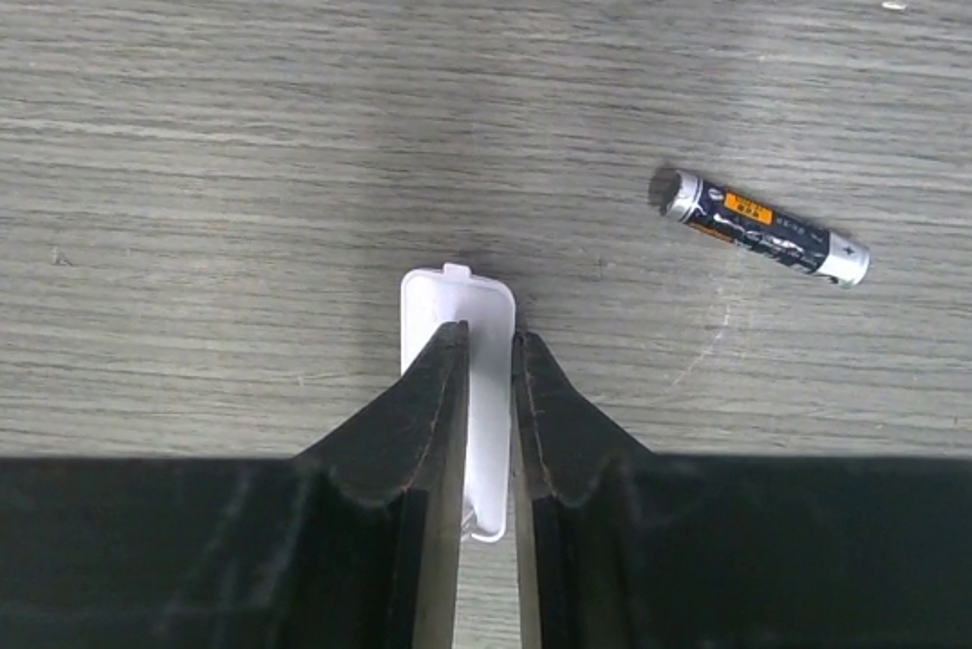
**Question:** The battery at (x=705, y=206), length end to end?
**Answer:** about 4.5 cm

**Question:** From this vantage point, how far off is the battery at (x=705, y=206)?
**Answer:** about 13.7 cm

